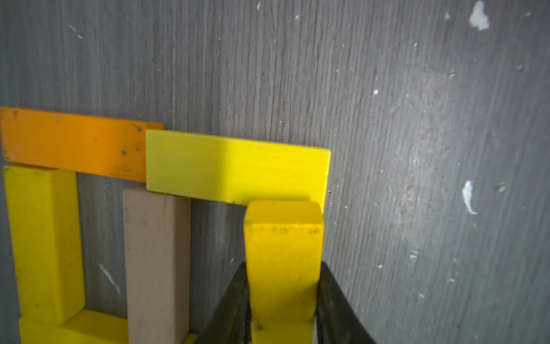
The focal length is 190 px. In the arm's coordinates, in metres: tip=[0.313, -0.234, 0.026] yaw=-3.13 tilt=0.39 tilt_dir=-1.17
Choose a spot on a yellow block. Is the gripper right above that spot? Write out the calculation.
Yellow block: pixel (283, 259)
Where the gripper would land: (280, 274)
Gap right in the picture ≈ 0.004 m
Gap up in the picture ≈ 0.018 m
Picture right, in the arm's axes = (cos(yaw), sin(yaw)) = (cos(-3.13), sin(-3.13)) = (-1.000, -0.012)
Picture up, in the arm's axes = (-sin(yaw), cos(yaw)) = (0.012, -1.000)
Move = gap right × picture right + gap up × picture up = 0.004 × (-1.000, -0.012) + 0.018 × (0.012, -1.000) = (-0.004, -0.018) m
Goal = tip + move = (0.313, -0.234) + (-0.004, -0.018) = (0.309, -0.252) m
Length of the move = √((-0.004)² + (-0.018)²) = 0.018 m
Lined up (within 0.02 m)? 0.018 < 0.02, so yes
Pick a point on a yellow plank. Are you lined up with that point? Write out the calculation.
Yellow plank: pixel (238, 170)
Where the gripper would land: (280, 274)
Gap right in the picture ≈ -0.018 m
Gap up in the picture ≈ 0.049 m
Picture right, in the arm's axes = (cos(yaw), sin(yaw)) = (cos(-3.13), sin(-3.13)) = (-1.000, -0.012)
Picture up, in the arm's axes = (-sin(yaw), cos(yaw)) = (0.012, -1.000)
Move = gap right × picture right + gap up × picture up = -0.018 × (-1.000, -0.012) + 0.049 × (0.012, -1.000) = (0.019, -0.049) m
Goal = tip + move = (0.313, -0.234) + (0.019, -0.049) = (0.332, -0.283) m
Length of the move = √(0.019² + (-0.049)²) = 0.053 m
Lined up (within 0.02 m)? 0.053 ≥ 0.02, so no
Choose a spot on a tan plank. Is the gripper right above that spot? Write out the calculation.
Tan plank: pixel (156, 262)
Where the gripper would land: (280, 274)
Gap right in the picture ≈ -0.065 m
Gap up in the picture ≈ 0.003 m
Picture right, in the arm's axes = (cos(yaw), sin(yaw)) = (cos(-3.13), sin(-3.13)) = (-1.000, -0.012)
Picture up, in the arm's axes = (-sin(yaw), cos(yaw)) = (0.012, -1.000)
Move = gap right × picture right + gap up × picture up = -0.065 × (-1.000, -0.012) + 0.003 × (0.012, -1.000) = (0.065, -0.002) m
Goal = tip + move = (0.313, -0.234) + (0.065, -0.002) = (0.378, -0.236) m
Length of the move = √(0.065² + (-0.002)²) = 0.065 m
Lined up (within 0.02 m)? 0.065 ≥ 0.02, so no
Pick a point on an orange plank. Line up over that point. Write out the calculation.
Orange plank: pixel (71, 143)
Where the gripper would land: (280, 274)
Gap right in the picture ≈ -0.109 m
Gap up in the picture ≈ 0.061 m
Picture right, in the arm's axes = (cos(yaw), sin(yaw)) = (cos(-3.13), sin(-3.13)) = (-1.000, -0.012)
Picture up, in the arm's axes = (-sin(yaw), cos(yaw)) = (0.012, -1.000)
Move = gap right × picture right + gap up × picture up = -0.109 × (-1.000, -0.012) + 0.061 × (0.012, -1.000) = (0.110, -0.060) m
Goal = tip + move = (0.313, -0.234) + (0.110, -0.060) = (0.423, -0.294) m
Length of the move = √(0.110² + (-0.060)²) = 0.125 m
Lined up already (within 0.02 m)? 0.125 ≥ 0.02, so no
